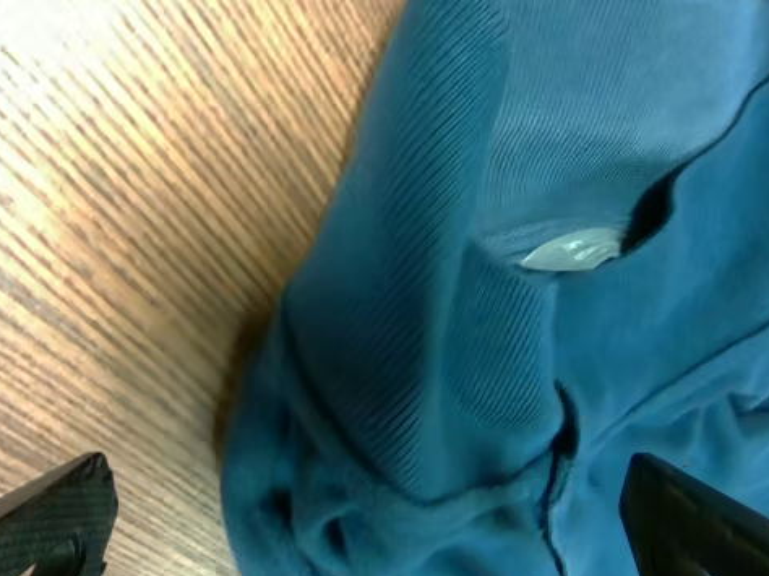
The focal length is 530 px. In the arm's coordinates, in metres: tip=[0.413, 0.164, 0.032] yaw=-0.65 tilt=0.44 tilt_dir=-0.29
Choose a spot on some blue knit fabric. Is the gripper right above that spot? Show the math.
Blue knit fabric: pixel (618, 111)
Spot straight below the gripper: (316, 401)
Gap right in the picture ≈ 0.090 m
Gap up in the picture ≈ 0.066 m
Picture right, in the arm's axes = (cos(yaw), sin(yaw)) = (cos(-0.65), sin(-0.65)) = (0.796, -0.605)
Picture up, in the arm's axes = (-sin(yaw), cos(yaw)) = (0.605, 0.796)
Move = gap right × picture right + gap up × picture up = 0.090 × (0.796, -0.605) + 0.066 × (0.605, 0.796) = (0.112, -0.002) m
New position = tip + move = (0.413, 0.164) + (0.112, -0.002) = (0.525, 0.162) m
Length of the move = √(0.112² + (-0.002)²) = 0.112 m
Lined up (within 0.02 m)? 0.112 ≥ 0.02, so no
